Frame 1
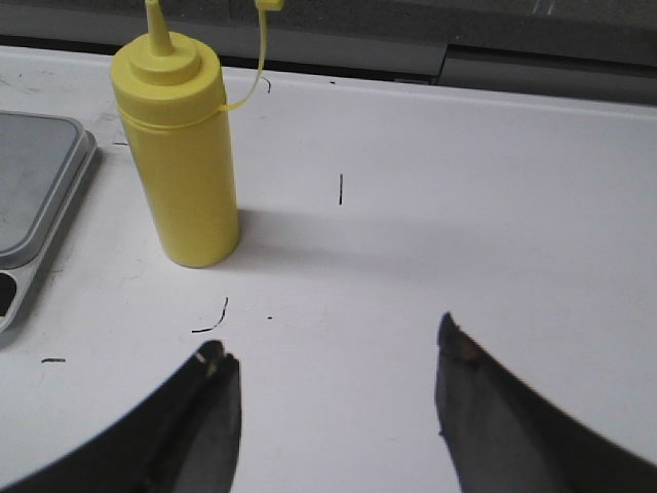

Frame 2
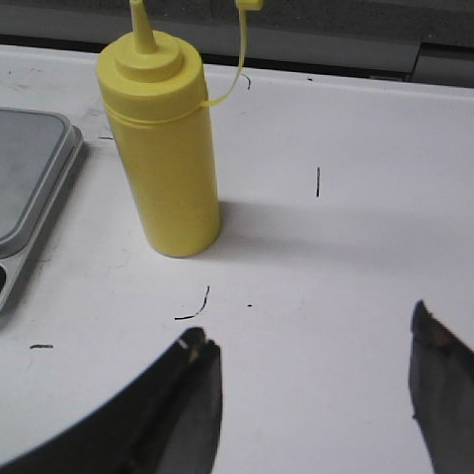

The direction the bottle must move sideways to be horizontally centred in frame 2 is right.
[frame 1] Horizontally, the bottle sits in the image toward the left.
